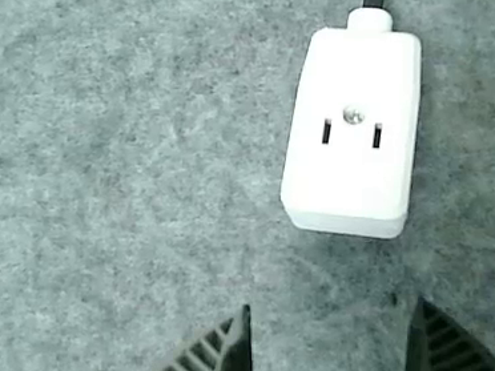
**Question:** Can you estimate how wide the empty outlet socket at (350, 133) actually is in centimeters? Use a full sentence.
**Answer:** The empty outlet socket at (350, 133) is roughly 2.9 cm across.

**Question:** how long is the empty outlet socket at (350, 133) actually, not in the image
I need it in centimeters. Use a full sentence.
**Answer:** The longest measurement of the empty outlet socket at (350, 133) is around 5.8 cm.

